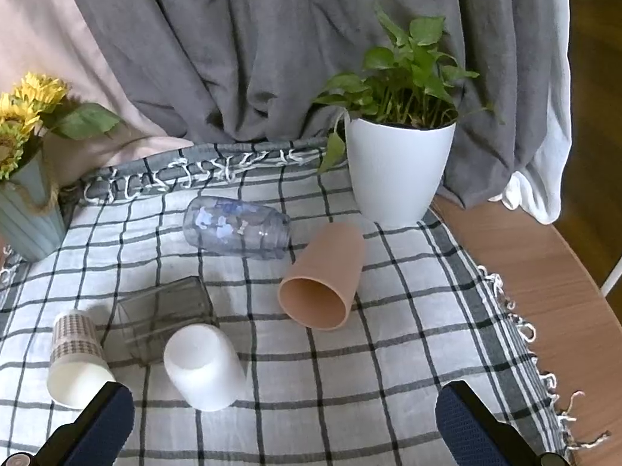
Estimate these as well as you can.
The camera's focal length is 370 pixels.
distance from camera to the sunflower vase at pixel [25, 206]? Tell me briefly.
It's 42.9 centimeters away.
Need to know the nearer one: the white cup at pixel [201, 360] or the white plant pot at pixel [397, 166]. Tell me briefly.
The white cup, by the look of it.
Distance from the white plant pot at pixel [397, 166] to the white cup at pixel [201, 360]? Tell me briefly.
Straight line: 30.3 centimeters.
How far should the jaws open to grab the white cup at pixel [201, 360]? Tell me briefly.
Just about 6.3 centimeters.
